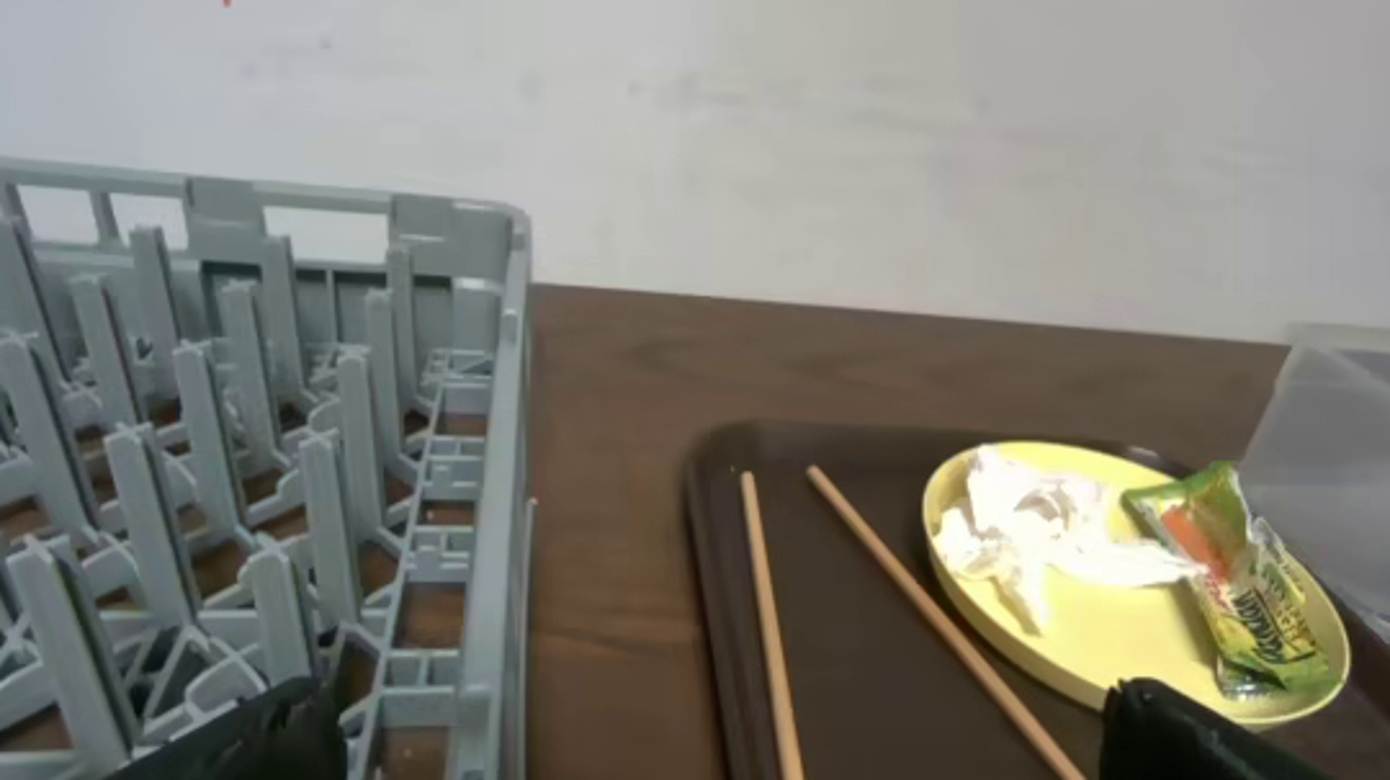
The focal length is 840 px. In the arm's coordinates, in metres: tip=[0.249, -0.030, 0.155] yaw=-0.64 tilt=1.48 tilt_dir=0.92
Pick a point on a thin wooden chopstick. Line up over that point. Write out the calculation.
Thin wooden chopstick: pixel (930, 611)
Going straight down, the gripper lands: below the image
Offset right in the image ≈ 0.116 m
Offset up in the image ≈ 0.201 m
Image right, in the arm's axes = (cos(yaw), sin(yaw)) = (cos(-0.64), sin(-0.64)) = (0.802, -0.597)
Image up, in the arm's axes = (-sin(yaw), cos(yaw)) = (0.597, 0.802)
Move = offset right * image right + offset up * image up = 0.116 * (0.802, -0.597) + 0.201 * (0.597, 0.802) = (0.213, 0.092) m
Goal = tip + move = (0.249, -0.030) + (0.213, 0.092) = (0.462, 0.062) m
Distance to move = sqrt(0.213^2 + 0.092^2) = 0.232 m
Lined up already (within 0.02 m)? 0.232 >= 0.02, so no
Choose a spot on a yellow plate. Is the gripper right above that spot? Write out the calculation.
Yellow plate: pixel (1126, 631)
Going straight down, the gripper lands: below the image
Offset right in the image ≈ 0.205 m
Offset up in the image ≈ 0.202 m
Image right, in the arm's axes = (cos(yaw), sin(yaw)) = (cos(-0.64), sin(-0.64)) = (0.802, -0.597)
Image up, in the arm's axes = (-sin(yaw), cos(yaw)) = (0.597, 0.802)
Move = offset right * image right + offset up * image up = 0.205 * (0.802, -0.597) + 0.202 * (0.597, 0.802) = (0.285, 0.040) m
Goal = tip + move = (0.249, -0.030) + (0.285, 0.040) = (0.534, 0.010) m
Distance to move = sqrt(0.285^2 + 0.040^2) = 0.288 m
Lined up (within 0.02 m)? 0.288 >= 0.02, so no
